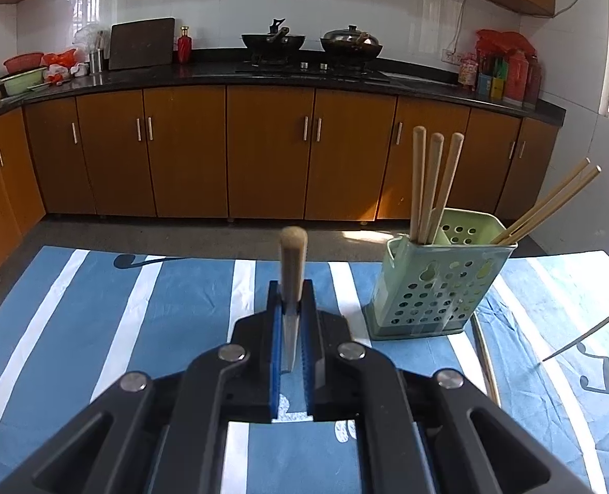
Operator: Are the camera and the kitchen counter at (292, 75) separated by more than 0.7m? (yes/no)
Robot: Yes.
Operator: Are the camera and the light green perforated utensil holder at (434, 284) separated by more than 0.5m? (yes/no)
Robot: No.
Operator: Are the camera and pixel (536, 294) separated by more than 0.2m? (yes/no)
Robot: Yes.
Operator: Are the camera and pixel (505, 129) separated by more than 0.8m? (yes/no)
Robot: Yes.
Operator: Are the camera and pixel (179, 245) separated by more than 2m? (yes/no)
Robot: No.
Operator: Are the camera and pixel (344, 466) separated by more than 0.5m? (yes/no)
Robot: No.
